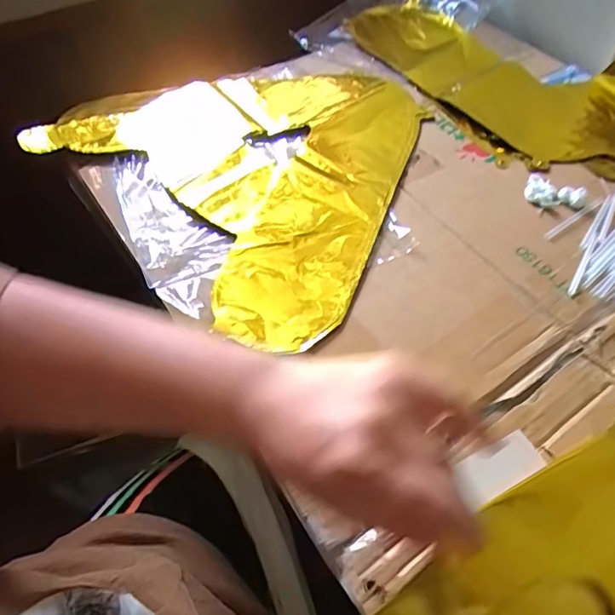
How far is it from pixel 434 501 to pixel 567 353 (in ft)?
0.78

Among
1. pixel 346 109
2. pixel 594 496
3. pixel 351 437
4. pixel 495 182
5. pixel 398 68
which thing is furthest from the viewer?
pixel 398 68

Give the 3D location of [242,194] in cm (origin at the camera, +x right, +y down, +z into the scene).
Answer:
(-6.2, -10.8, 46.9)

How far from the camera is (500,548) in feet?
0.83

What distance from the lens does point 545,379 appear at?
367 millimetres

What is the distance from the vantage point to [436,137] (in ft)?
1.77

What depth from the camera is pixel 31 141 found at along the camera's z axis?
1.743 ft

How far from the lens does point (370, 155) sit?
1.649 feet

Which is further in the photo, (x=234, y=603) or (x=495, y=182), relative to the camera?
(x=495, y=182)

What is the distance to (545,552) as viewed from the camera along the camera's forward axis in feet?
0.85

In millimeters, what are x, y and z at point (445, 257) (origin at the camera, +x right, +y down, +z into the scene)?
(121, -44, 431)

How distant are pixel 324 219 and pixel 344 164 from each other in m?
0.09

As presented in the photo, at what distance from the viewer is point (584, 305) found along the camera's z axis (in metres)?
0.41

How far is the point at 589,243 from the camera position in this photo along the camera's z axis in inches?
17.53

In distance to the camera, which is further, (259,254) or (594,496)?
(259,254)

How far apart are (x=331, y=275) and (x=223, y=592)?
280 mm

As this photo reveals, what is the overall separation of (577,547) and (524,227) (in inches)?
11.27

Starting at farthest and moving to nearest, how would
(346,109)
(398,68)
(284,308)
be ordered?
(398,68), (346,109), (284,308)

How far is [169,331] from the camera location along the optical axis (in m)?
0.28

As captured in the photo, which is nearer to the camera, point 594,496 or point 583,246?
point 594,496

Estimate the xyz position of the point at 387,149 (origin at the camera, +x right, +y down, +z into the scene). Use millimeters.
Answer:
(83, -165, 513)

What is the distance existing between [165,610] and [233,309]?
22.7 centimetres

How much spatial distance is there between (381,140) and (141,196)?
0.25 meters
